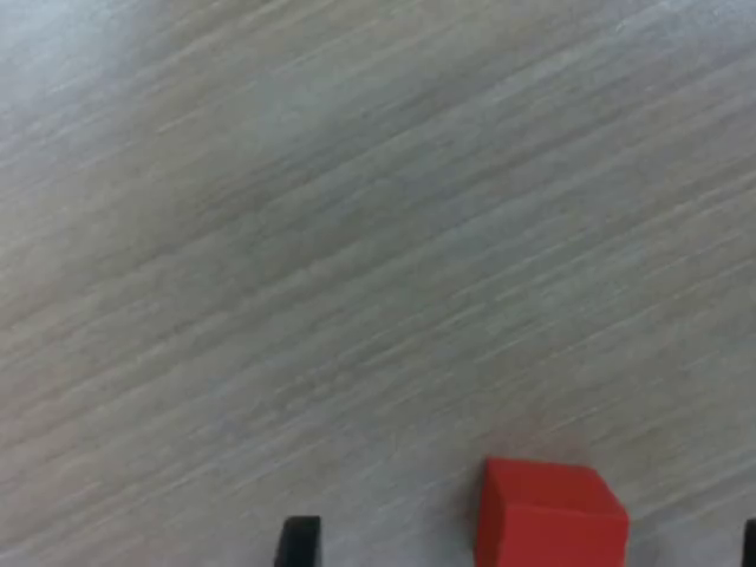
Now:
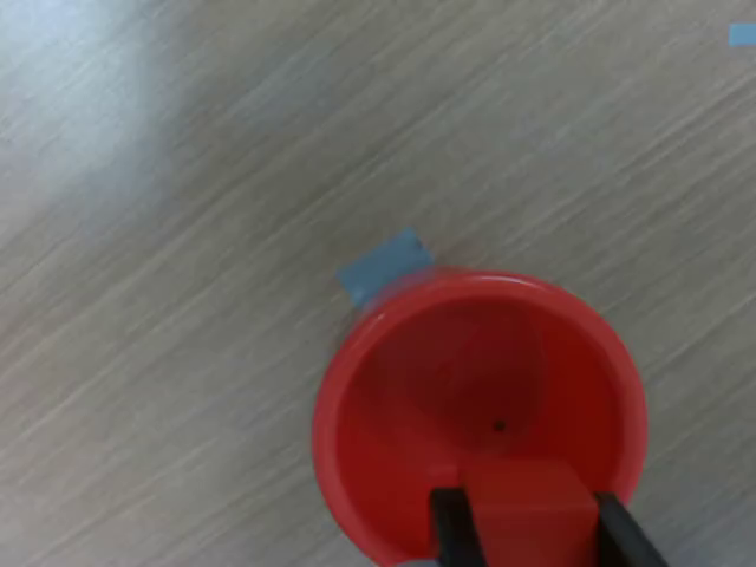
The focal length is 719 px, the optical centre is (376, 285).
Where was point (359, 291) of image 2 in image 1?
out of view
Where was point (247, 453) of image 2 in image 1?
out of view
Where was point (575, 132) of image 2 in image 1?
out of view
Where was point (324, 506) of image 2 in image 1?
out of view
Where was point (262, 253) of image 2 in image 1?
out of view
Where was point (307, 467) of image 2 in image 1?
out of view
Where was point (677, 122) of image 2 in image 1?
out of view
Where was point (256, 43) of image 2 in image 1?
out of view
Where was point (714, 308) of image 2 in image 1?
out of view
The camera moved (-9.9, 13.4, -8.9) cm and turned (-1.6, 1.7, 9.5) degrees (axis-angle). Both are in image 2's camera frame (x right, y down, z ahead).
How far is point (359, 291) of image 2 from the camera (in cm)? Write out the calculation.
Same point in image 1: out of view, so can't triangulate
Depth by eye ≈ 27.1 cm
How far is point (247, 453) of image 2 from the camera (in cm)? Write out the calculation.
Same point in image 1: out of view, so can't triangulate
Depth by eye ≈ 27.9 cm
